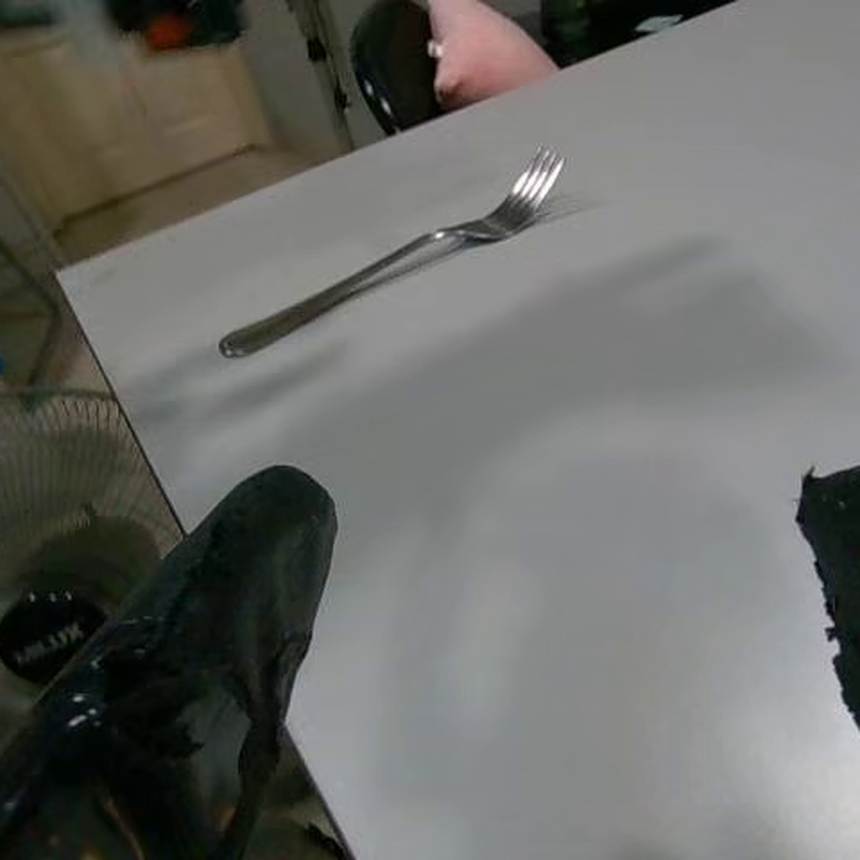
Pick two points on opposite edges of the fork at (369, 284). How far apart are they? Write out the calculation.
Actual span ≈ 20.5 cm
Edges: (255, 352), (560, 173)
Span in pixels = √((560 - 255)² + (352 - 173)²) = 354 px
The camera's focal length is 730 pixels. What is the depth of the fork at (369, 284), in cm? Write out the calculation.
Distance from the camera = focal length × actual span / span in pixels = 730 × 20.5 / 354 = 42.3 cm
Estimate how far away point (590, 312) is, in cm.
35.0
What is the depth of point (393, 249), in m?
0.421
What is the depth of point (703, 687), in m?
0.207
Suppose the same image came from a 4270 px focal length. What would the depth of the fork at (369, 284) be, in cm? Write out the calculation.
Distance from the camera = focal length × actual span / span in pixels = 4270 × 20.5 / 354 = 247.3 cm
